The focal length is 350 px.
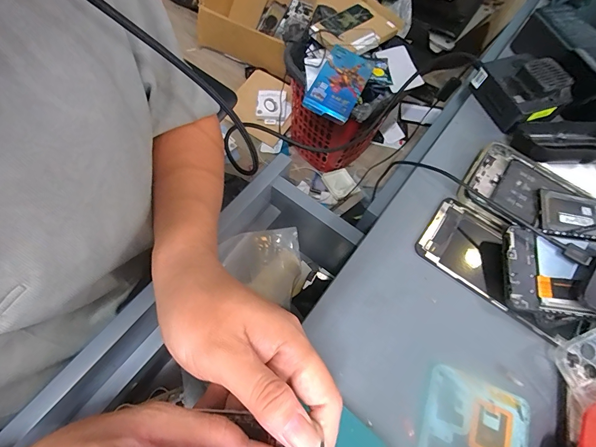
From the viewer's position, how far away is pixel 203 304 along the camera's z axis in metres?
0.21

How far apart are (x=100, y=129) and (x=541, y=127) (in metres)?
0.41

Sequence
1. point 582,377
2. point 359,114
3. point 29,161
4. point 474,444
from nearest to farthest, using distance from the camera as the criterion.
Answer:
point 29,161 < point 474,444 < point 582,377 < point 359,114

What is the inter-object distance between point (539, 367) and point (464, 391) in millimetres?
71

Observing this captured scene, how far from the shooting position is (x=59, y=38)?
189 mm

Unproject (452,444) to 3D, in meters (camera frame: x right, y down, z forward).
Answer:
(0.111, 0.160, 0.256)

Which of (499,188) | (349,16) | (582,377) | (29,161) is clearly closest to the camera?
(29,161)

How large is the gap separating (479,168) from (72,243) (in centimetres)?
36.4

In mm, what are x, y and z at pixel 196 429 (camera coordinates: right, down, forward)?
(-53, 107, 177)

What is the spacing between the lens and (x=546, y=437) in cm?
26.5

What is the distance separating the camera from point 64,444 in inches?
5.87

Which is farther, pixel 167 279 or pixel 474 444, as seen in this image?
pixel 474 444

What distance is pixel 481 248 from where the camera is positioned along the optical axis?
0.36m

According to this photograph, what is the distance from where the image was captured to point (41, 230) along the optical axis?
0.686 feet

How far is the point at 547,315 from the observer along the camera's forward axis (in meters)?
0.30

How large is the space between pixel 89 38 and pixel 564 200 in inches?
16.35

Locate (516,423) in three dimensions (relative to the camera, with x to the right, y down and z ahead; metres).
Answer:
(0.161, 0.148, 0.264)

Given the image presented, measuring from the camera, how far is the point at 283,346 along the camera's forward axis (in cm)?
20.1

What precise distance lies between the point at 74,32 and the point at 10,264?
0.14 m

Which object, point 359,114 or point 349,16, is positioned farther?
point 349,16

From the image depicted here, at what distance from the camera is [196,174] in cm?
31.5

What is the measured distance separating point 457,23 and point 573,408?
1.40 meters

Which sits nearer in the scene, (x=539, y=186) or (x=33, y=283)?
(x=33, y=283)
